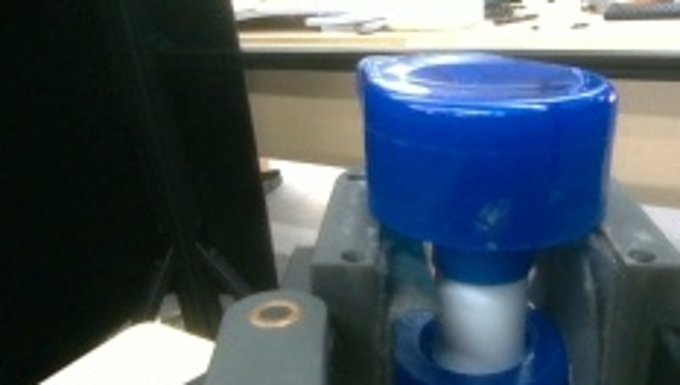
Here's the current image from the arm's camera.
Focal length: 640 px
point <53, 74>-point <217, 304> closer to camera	Point <53, 74>.
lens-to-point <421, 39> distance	4.8 ft.
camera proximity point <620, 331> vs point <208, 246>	Point <620, 331>.
